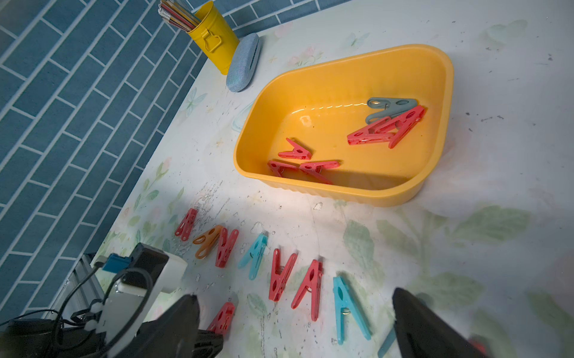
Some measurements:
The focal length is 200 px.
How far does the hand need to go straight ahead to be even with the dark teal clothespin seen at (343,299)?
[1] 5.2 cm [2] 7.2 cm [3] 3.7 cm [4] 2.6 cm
[2]

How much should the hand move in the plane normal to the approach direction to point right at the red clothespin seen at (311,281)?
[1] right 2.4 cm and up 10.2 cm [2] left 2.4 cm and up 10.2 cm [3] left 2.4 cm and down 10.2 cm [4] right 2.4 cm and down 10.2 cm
[4]

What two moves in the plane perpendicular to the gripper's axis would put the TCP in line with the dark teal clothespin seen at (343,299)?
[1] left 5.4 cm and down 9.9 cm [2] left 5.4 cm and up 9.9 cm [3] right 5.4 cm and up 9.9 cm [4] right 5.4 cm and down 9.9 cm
[4]

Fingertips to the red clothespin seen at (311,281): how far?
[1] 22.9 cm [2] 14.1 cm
[2]

